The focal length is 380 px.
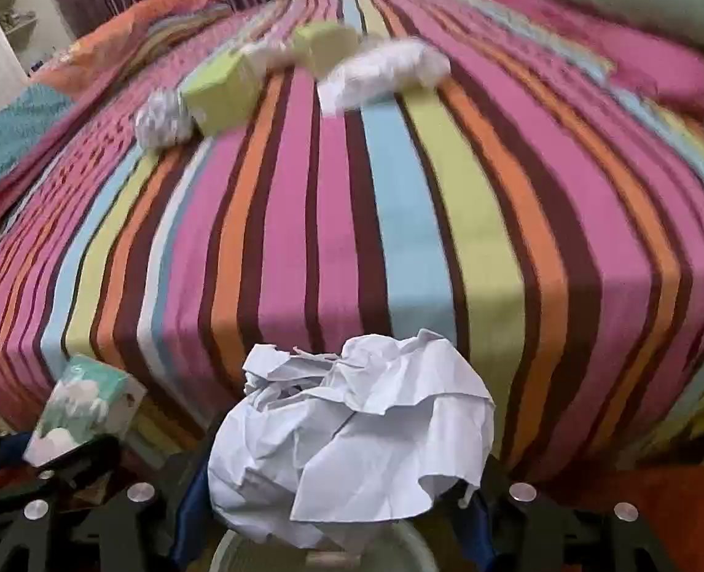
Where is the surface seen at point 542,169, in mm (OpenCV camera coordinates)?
(122, -76, 212)

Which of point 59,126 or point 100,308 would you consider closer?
point 100,308

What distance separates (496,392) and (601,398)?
88 millimetres

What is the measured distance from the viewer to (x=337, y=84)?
0.982 ft

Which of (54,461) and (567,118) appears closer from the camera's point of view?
(54,461)

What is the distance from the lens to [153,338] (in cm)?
20.4

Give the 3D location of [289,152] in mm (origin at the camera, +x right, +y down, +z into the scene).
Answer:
(-47, -102, 273)

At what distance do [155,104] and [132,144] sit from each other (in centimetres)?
11.3

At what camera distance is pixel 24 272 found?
0.28 m

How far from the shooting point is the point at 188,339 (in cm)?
20.1

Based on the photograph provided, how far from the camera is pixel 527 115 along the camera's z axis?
257mm

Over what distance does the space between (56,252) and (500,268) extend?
371 millimetres

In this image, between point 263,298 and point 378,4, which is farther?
point 378,4

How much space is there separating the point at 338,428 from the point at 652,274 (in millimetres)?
194

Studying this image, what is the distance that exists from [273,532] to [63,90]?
90.6 cm

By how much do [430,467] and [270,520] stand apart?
0.04 metres

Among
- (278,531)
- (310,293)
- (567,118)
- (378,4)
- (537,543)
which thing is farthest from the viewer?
(378,4)

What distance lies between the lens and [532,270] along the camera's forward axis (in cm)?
17.6

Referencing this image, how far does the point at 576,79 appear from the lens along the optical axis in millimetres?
296

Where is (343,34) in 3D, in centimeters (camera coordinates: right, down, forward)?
(-0.5, -25.5, 32.0)

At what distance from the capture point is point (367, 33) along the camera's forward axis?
481mm

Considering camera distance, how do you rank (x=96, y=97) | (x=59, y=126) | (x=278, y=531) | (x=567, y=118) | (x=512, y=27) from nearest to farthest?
(x=278, y=531) → (x=567, y=118) → (x=512, y=27) → (x=59, y=126) → (x=96, y=97)

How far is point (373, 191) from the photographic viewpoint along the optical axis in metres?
0.22
